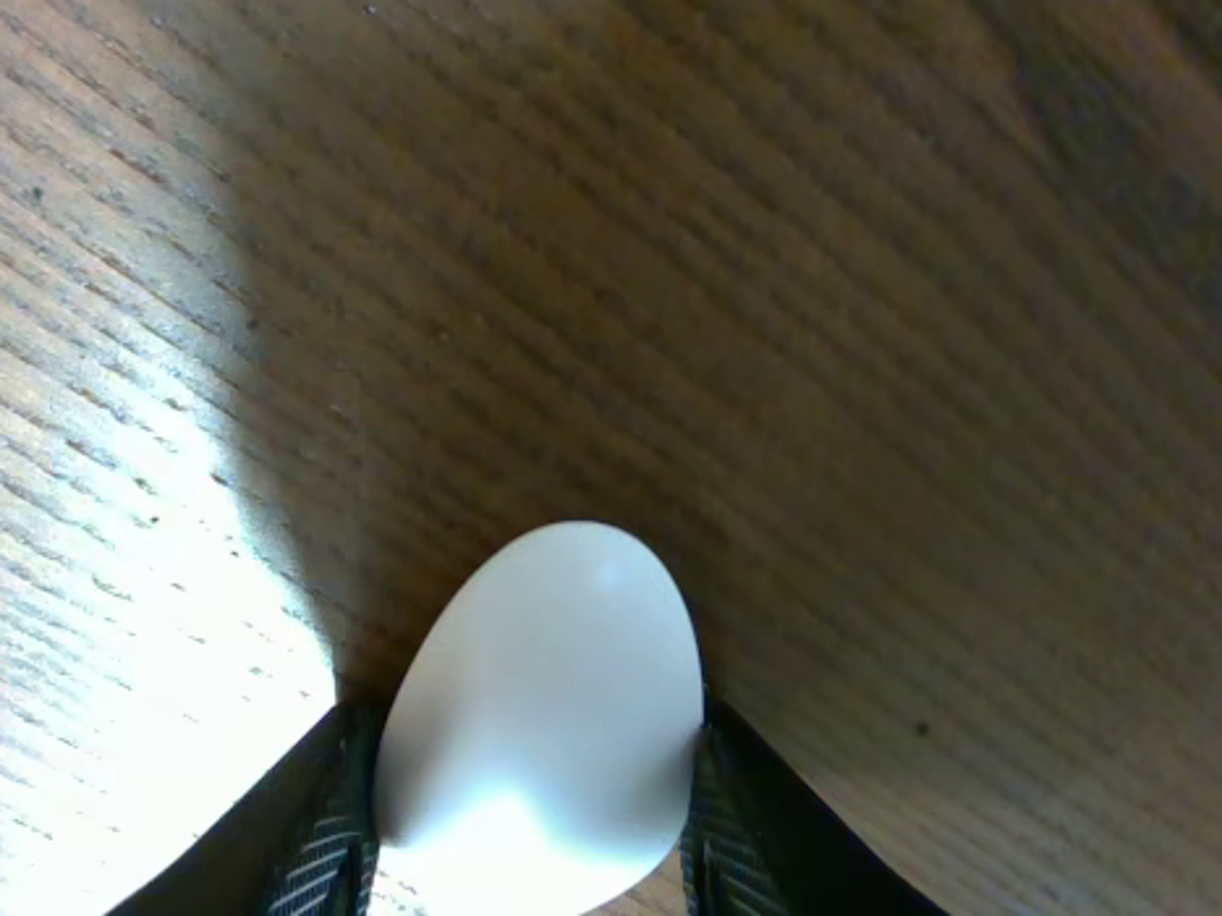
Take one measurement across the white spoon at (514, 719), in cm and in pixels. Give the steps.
Physical size ≈ 3.2 cm
Opposite edges: (391, 719), (702, 719)
Size in the image = 702 - 391 = 311 px
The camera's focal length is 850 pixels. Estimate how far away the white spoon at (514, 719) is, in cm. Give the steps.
Depth = focal length × physical size / size in the image = 850 × 3.2 / 311 = 8.7 cm
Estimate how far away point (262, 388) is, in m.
0.08
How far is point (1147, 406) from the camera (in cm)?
8.0
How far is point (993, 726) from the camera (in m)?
0.10
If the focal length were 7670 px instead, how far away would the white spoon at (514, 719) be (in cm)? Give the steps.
Depth = focal length × physical size / size in the image = 7670 × 3.2 / 311 = 78.9 cm
